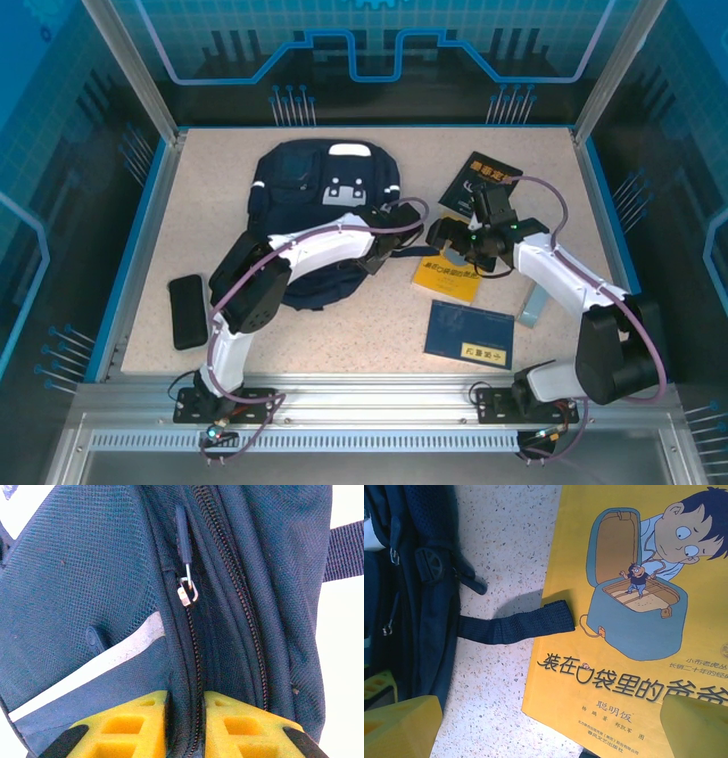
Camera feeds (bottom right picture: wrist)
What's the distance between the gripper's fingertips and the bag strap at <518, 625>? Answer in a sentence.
The fingertips are 11.2 cm from the bag strap at <518, 625>.
